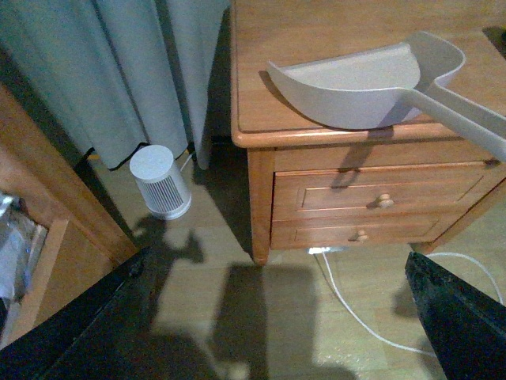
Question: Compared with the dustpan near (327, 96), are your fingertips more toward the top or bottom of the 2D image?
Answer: The fingertips are closer to the bottom edge than the dustpan near (327, 96).

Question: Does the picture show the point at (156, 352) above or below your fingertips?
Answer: The point at (156, 352) appears below the fingertips in the picture.

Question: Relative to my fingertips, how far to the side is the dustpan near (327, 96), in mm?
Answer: Maybe 71 mm right.

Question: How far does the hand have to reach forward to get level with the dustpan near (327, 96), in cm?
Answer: Looks like 26 cm.

